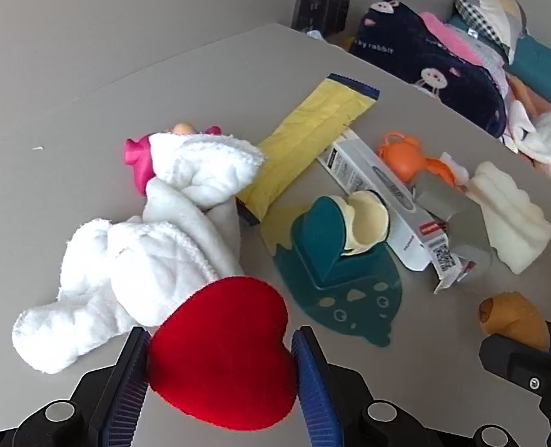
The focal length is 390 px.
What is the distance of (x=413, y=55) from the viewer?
1.907 ft

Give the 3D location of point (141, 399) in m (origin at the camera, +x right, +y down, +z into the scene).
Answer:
(-0.038, 0.050, 0.097)

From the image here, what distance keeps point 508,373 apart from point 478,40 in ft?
5.751

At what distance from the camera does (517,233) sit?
25.0 cm

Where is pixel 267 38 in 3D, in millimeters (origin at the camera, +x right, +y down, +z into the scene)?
(-4, -235, 450)

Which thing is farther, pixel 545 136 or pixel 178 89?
pixel 545 136

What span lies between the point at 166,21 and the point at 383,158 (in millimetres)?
249

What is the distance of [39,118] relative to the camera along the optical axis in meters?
0.278

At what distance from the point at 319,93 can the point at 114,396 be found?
270mm

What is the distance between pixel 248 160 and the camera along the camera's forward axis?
0.185 metres

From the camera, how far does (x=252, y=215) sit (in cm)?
24.2

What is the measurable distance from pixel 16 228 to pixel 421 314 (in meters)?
0.262

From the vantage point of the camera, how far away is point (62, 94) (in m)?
0.288

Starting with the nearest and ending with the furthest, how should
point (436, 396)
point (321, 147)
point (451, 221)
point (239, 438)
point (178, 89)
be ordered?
point (239, 438)
point (436, 396)
point (451, 221)
point (321, 147)
point (178, 89)

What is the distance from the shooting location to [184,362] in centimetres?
9.9

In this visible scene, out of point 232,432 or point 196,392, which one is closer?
point 196,392

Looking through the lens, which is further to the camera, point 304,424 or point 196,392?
point 304,424

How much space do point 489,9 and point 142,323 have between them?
192.5 centimetres

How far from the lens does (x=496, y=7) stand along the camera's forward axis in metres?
1.384

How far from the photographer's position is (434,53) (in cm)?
57.8

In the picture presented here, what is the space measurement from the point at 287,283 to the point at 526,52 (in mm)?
1950

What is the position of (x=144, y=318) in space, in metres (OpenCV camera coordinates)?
(-0.057, 0.041, 0.159)

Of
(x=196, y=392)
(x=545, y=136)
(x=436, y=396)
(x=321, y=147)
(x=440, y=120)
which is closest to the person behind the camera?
(x=196, y=392)
